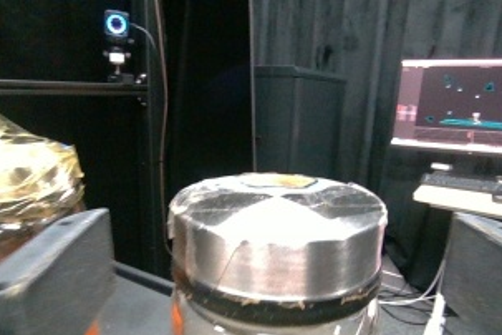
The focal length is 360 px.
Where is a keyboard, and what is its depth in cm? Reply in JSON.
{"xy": [486, 186], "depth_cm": 147.1}
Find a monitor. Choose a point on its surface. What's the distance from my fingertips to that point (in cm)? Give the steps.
Where the fingertips would meet: pixel (271, 219), depth ~ 11.2 cm
Monitor: pixel (496, 106), depth ~ 155.9 cm
Forward = object depth - fingertip depth = 155.9 - 11.2 = 144.7 cm
Right of the fingertips ~ 109.6 cm
Down from the fingertips ~ -40.6 cm
Straight-line distance = sqrt(forward**2 + right**2 + down**2) = sqrt(144.7**2 + 109.6**2 + (-40.6)**2) = 186.0 cm
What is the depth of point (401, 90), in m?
1.74
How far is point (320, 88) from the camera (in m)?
1.79
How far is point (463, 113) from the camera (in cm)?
162.9
